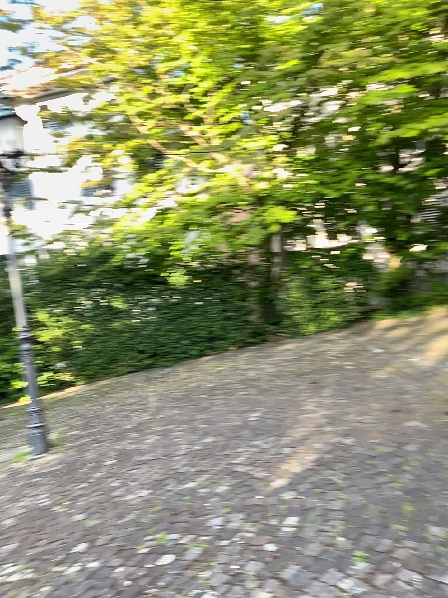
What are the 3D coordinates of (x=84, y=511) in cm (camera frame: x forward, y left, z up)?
(326, 91, -144)

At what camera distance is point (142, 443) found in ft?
15.0

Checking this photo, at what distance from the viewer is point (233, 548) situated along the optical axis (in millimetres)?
2447

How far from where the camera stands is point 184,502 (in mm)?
3105

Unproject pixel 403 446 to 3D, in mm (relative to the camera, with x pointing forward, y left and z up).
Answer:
(3264, -1189, -1010)

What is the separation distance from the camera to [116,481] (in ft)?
12.2

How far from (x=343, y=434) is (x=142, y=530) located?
166cm

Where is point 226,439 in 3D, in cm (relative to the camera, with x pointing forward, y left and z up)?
(425, -3, -126)

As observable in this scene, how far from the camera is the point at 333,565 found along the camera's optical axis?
2141mm

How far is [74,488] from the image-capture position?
3.76 m

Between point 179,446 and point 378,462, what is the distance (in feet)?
5.98

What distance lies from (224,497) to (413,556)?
4.10ft

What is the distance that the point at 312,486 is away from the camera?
2934 mm

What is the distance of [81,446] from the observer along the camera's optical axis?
16.4 feet

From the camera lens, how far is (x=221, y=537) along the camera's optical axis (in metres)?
2.58
